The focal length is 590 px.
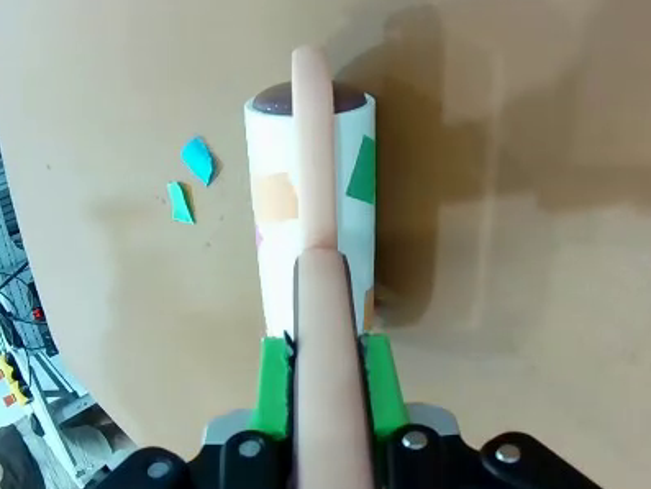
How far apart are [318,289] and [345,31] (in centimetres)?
10.9

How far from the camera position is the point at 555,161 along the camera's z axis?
0.575 feet

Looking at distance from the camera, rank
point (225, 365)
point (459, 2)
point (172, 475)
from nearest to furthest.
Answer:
point (172, 475) → point (459, 2) → point (225, 365)

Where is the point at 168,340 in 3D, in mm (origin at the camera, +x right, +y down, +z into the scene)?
(-123, 75, 451)

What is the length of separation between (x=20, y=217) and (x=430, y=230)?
606mm

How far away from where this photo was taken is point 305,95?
0.525ft

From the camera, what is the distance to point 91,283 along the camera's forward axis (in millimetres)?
539

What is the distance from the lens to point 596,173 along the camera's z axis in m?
0.167

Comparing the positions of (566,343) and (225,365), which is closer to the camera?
(566,343)

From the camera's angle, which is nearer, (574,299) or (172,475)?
(172,475)

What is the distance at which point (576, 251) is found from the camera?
0.181 metres

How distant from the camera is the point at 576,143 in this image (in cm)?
16.7

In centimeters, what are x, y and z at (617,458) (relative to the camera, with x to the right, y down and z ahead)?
(11.0, 8.1, 19.6)

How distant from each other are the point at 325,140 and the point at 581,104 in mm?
77

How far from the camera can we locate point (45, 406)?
1.703 m

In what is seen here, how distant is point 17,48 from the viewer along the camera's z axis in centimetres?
48.0

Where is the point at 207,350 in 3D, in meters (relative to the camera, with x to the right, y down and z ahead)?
(-0.082, 0.073, 0.403)

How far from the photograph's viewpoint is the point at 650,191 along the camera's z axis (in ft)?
0.509

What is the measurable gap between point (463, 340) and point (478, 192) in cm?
6.4

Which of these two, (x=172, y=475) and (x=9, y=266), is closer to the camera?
(x=172, y=475)

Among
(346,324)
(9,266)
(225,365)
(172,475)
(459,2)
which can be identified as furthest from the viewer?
(9,266)

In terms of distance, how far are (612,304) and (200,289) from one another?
0.858ft

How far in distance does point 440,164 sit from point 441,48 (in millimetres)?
42
